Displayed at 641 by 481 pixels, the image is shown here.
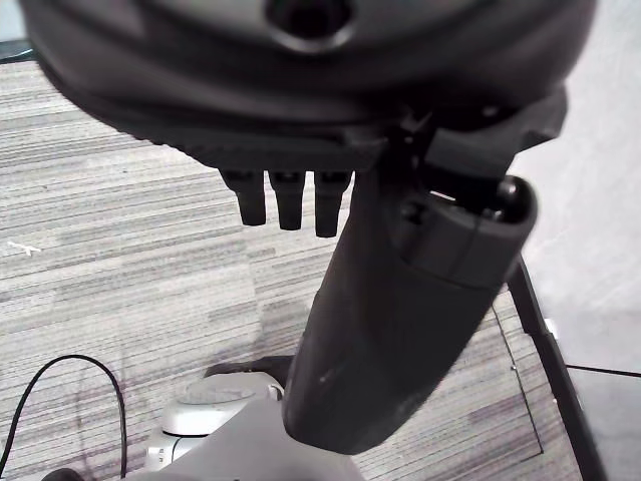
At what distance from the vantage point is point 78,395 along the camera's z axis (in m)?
0.493

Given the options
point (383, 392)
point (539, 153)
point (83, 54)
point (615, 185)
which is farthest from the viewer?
point (539, 153)

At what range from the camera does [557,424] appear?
599 mm

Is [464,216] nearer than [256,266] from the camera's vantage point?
Yes

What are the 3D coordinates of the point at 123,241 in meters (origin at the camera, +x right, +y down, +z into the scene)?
(-0.372, 0.001, 0.575)

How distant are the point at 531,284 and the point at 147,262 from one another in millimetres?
791

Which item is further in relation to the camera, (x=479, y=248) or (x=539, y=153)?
(x=539, y=153)

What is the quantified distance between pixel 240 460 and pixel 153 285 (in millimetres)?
459

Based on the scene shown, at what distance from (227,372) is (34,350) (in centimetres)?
32.4

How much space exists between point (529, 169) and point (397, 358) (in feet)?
2.253

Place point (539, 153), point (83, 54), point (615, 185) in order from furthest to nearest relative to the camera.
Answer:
point (539, 153)
point (615, 185)
point (83, 54)

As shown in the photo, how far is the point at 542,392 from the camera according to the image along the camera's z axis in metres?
0.612

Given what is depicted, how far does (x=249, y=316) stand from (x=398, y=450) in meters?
0.366

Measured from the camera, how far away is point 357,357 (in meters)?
0.089

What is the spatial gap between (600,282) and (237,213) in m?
0.674

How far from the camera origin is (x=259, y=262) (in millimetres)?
595

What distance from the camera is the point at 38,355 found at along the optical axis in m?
0.503

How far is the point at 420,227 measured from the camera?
6.4 centimetres

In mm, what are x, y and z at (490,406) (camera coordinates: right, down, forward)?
(335, 328, 585)

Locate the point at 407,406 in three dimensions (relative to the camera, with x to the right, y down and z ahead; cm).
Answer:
(2.7, 5.2, 9.2)

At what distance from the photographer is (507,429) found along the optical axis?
57.9 centimetres

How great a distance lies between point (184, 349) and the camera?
535 mm

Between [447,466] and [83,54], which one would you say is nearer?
[83,54]
